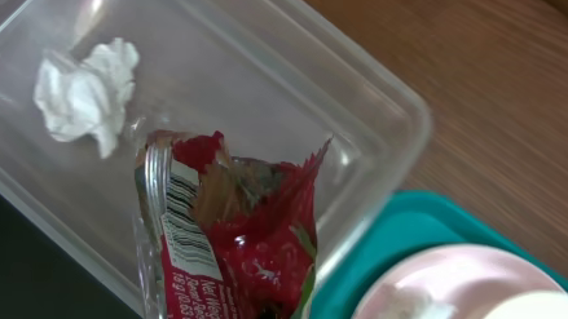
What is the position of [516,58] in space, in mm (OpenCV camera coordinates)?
(197, -85, 360)

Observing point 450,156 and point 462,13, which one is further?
point 462,13

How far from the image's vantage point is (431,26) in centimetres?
36.4

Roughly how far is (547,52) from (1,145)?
0.45 m

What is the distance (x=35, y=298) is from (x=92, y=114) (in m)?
0.14

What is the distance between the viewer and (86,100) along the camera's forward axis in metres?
0.28

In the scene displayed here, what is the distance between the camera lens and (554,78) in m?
0.36

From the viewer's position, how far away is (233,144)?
0.33m

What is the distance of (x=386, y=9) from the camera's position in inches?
14.43

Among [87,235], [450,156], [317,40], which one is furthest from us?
[450,156]

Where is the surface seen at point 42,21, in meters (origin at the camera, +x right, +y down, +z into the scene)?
(-0.195, -0.111, 0.342)

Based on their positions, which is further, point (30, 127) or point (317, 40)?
point (30, 127)

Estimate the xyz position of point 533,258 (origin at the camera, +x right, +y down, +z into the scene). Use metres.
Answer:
(0.194, 0.077, 0.321)

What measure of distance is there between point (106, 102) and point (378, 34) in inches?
8.82

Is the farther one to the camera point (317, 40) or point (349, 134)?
point (349, 134)

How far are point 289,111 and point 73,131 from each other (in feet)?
0.51

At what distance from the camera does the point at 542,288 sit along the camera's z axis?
0.29 metres

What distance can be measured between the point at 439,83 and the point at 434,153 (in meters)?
0.06

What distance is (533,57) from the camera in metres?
0.36

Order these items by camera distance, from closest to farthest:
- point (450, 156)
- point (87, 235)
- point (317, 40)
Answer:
point (317, 40) < point (87, 235) < point (450, 156)

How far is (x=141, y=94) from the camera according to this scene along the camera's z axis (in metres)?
0.33

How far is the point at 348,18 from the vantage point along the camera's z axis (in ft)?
1.20

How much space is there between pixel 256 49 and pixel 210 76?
44 mm
